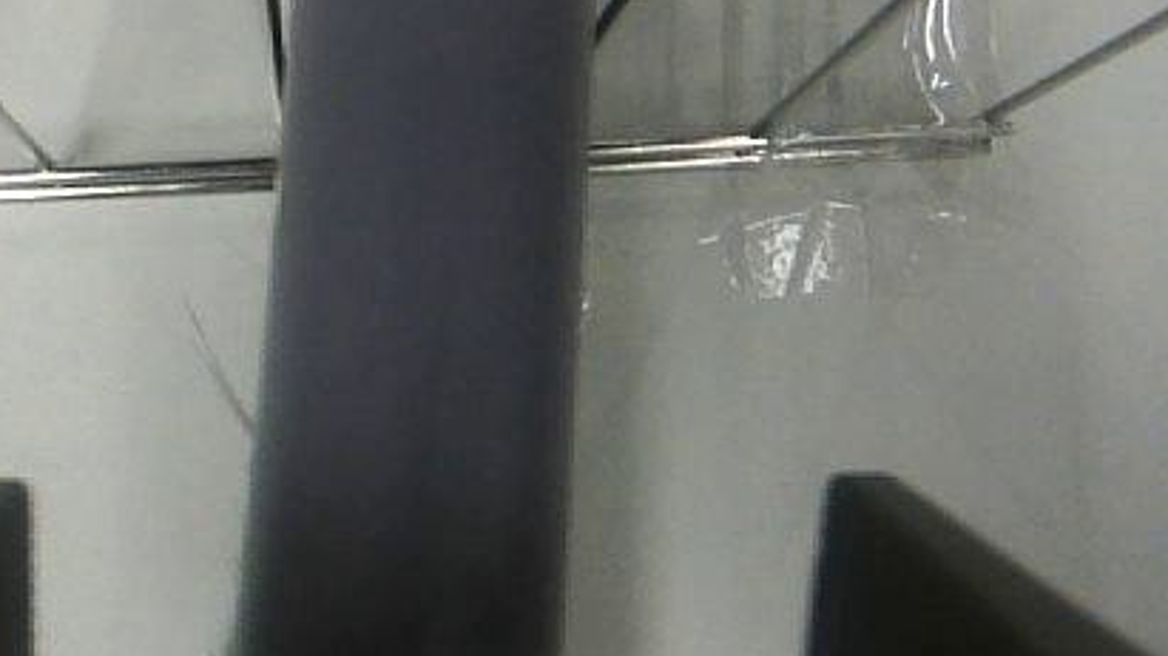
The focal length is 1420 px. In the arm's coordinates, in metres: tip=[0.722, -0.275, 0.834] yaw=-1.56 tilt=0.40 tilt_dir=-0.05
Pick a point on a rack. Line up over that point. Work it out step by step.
Rack: pixel (967, 129)
Spot straight below the gripper: (387, 429)
Error right in the picture ≈ 0.094 m
Error up in the picture ≈ 0.049 m
Picture right, in the arm's axes = (cos(yaw), sin(yaw)) = (cos(-1.56), sin(-1.56)) = (0.011, -1.000)
Picture up, in the arm's axes = (-sin(yaw), cos(yaw)) = (1.000, 0.011)
Move = error right · picture right + error up · picture up = 0.094 · (0.011, -1.000) + 0.049 · (1.000, 0.011) = (0.050, -0.093) m
Target = tip + move = (0.722, -0.275) + (0.050, -0.093) = (0.772, -0.368) m
Distance to move = √(0.050² + (-0.093)²) = 0.106 m
Lined up before moving (within 0.02 m)? 0.106 ≥ 0.02, so no
